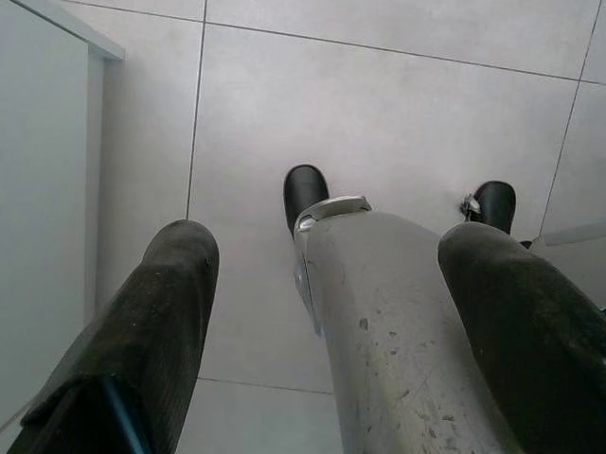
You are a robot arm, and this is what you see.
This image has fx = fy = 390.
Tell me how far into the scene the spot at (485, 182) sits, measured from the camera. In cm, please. 61.0 centimeters, roughly.
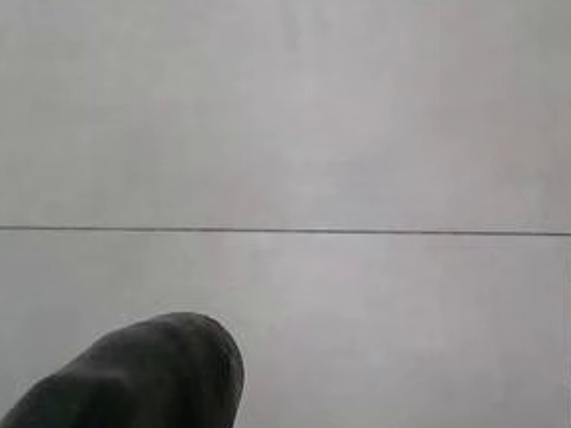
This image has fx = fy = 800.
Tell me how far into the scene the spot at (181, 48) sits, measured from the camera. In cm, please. 71.4 centimeters, roughly.
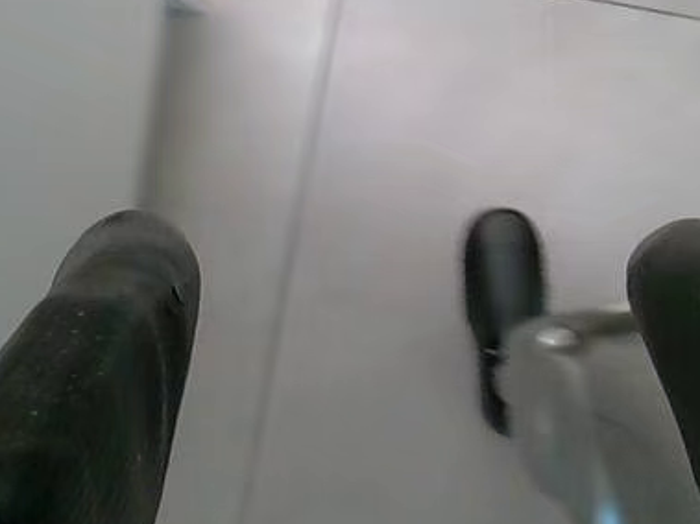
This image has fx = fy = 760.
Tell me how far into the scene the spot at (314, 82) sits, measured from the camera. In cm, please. 63.4 centimeters, roughly.
